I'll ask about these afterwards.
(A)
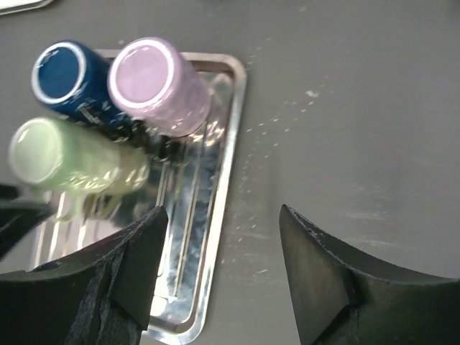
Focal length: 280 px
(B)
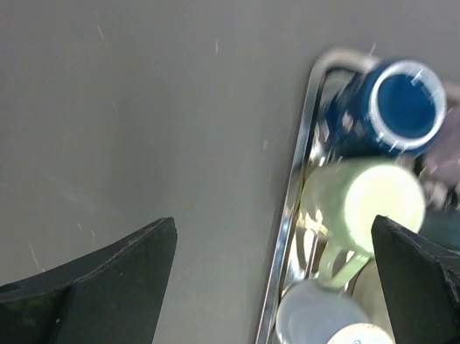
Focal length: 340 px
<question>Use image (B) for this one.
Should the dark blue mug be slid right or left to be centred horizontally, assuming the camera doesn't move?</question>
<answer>left</answer>
